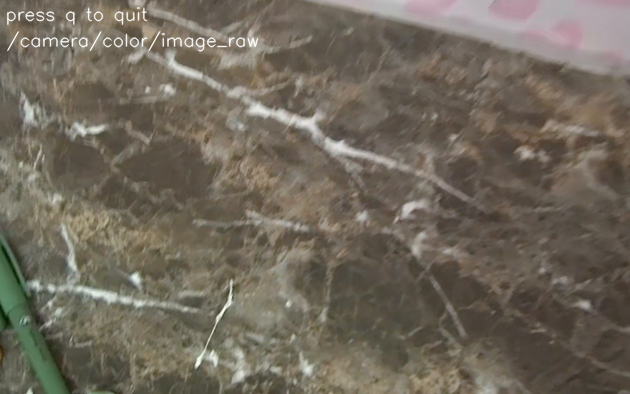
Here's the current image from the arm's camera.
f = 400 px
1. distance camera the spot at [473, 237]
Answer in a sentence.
From where the picture was taken, the spot at [473, 237] is about 32 cm away.
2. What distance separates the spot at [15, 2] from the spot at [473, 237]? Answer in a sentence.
The straight-line distance between the spot at [15, 2] and the spot at [473, 237] is 42 cm.
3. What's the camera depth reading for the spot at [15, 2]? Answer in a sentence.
In this image, the depth of the spot at [15, 2] is roughly 32 cm.
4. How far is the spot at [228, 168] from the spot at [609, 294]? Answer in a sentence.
The segment joining the spot at [228, 168] and the spot at [609, 294] has a length of 28 cm.
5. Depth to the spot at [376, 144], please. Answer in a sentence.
The z-distance from the camera to the spot at [376, 144] is 33 cm.
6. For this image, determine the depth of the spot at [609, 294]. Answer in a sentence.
The spot at [609, 294] appears at a camera distance of 32 cm.
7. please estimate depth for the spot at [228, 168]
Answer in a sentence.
The spot at [228, 168] lies at roughly 30 cm from the camera.
